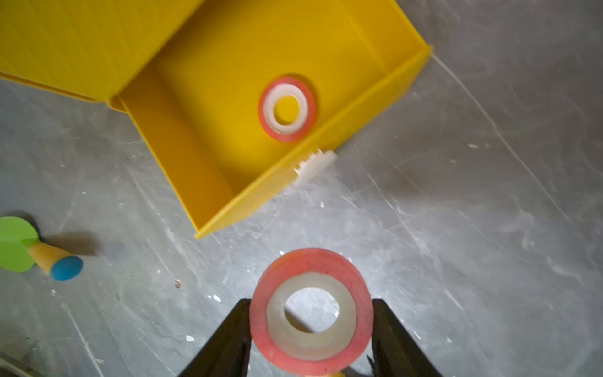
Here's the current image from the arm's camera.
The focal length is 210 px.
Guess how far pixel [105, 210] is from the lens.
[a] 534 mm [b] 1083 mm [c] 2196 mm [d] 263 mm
d
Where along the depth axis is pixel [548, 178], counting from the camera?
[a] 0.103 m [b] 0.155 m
b
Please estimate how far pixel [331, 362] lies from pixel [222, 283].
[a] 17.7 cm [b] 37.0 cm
a
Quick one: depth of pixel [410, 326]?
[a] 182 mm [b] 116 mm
a
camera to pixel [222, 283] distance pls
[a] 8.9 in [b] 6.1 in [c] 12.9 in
a
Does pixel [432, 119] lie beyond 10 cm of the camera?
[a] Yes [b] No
a
